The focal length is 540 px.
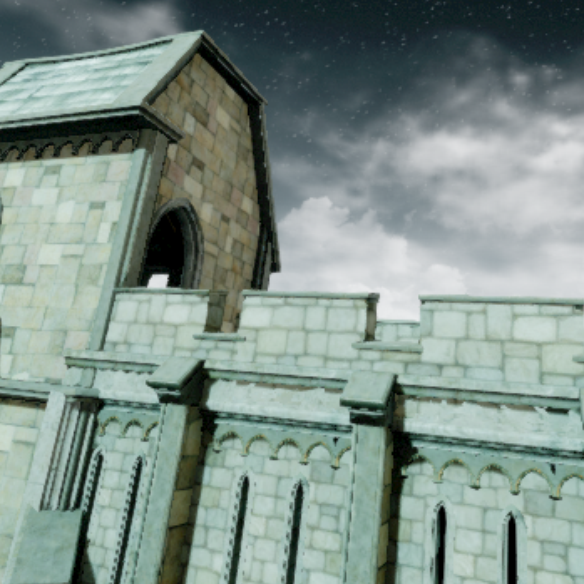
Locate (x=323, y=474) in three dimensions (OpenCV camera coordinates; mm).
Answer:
(556, 2774, 8700)

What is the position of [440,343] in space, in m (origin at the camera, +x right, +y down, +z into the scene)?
(2.30, 0.76, 8.07)

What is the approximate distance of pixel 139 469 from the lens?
34.0 feet

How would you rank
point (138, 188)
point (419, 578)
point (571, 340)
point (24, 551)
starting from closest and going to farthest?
point (571, 340), point (419, 578), point (24, 551), point (138, 188)

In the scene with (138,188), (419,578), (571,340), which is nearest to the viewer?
(571,340)

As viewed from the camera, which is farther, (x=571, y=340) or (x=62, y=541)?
(x=62, y=541)

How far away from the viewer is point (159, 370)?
9.47 m

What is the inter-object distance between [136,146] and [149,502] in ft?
22.9

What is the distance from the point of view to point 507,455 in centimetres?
752

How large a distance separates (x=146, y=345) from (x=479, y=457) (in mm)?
6175

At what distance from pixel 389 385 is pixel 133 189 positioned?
6.89 meters

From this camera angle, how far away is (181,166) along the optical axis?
1304cm

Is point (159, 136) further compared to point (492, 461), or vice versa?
point (159, 136)

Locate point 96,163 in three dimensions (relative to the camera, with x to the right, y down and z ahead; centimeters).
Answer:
(-424, -291, 1220)

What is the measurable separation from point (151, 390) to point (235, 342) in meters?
1.79

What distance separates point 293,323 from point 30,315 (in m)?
5.98

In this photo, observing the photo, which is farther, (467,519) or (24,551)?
(24,551)

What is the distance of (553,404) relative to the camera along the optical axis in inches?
282

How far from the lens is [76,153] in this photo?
1247 cm

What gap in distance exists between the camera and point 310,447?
29.0 feet

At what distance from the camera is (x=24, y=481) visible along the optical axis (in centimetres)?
1100

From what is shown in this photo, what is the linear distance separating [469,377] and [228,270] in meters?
8.65

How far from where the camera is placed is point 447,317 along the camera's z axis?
8.10m
